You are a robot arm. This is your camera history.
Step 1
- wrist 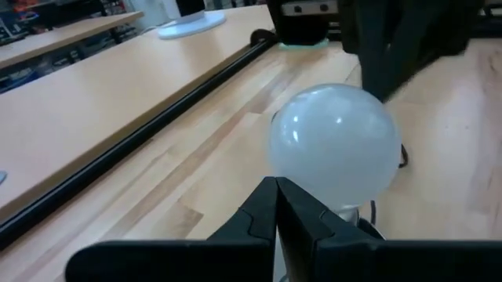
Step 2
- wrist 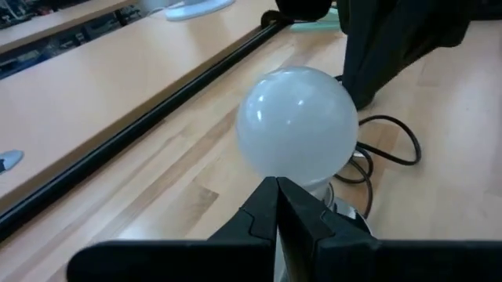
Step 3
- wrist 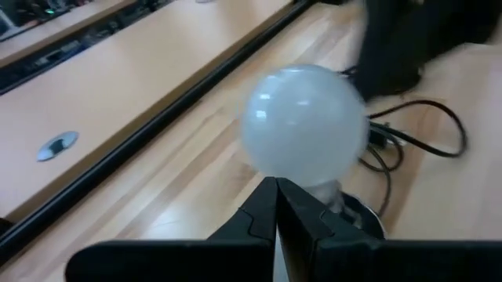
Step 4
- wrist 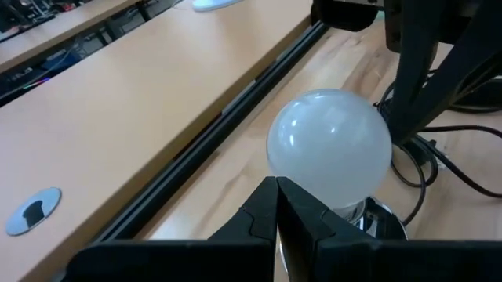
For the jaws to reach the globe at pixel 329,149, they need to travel 2.2 centimeters to the right, 1.6 centimeters up and 0.4 centimeters forward.
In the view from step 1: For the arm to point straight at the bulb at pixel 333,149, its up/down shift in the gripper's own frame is 1.5 centimeters up.
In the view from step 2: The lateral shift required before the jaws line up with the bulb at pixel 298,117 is 0.9 centimeters to the right.
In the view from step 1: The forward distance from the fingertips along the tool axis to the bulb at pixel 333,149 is 0.7 centimeters.
